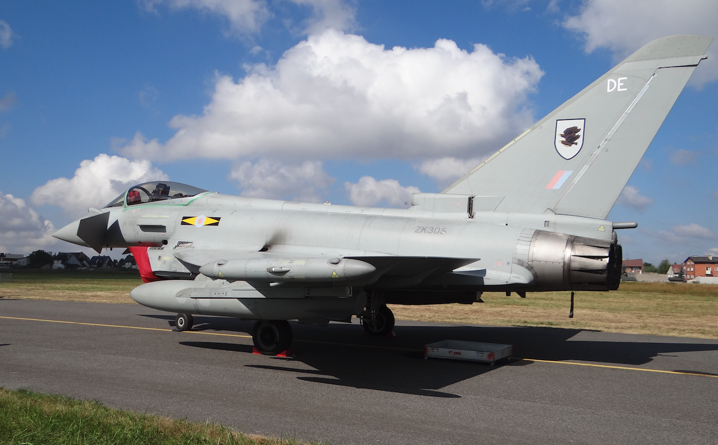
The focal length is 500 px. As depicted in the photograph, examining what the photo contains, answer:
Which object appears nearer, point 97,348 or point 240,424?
point 240,424

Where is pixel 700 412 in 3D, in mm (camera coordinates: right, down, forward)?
(4102, 2279, 6051)

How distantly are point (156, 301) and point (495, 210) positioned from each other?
258 inches

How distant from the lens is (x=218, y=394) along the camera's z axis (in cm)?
652

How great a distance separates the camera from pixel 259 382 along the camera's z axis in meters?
7.29

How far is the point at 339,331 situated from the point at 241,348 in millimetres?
3360

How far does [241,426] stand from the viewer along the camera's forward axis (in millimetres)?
5148

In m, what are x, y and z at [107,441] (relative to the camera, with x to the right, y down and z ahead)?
(-2.17, 1.89, 4.35)

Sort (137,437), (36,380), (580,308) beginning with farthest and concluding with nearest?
(580,308)
(36,380)
(137,437)

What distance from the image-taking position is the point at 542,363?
8.95 meters

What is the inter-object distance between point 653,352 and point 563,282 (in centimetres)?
404

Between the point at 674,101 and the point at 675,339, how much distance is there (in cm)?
670

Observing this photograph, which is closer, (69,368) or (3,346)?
(69,368)

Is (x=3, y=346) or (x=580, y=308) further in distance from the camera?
(x=580, y=308)

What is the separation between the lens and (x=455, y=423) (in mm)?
5461

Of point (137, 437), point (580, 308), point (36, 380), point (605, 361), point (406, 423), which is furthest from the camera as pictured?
point (580, 308)

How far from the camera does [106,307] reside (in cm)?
1775

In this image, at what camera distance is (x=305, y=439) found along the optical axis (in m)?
4.78

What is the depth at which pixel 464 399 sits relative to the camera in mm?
6484

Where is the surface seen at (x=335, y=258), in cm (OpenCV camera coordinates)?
(-34, 51, 710)

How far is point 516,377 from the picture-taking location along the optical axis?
779 cm

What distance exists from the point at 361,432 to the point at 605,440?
2422mm

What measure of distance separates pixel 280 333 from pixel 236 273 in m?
2.13
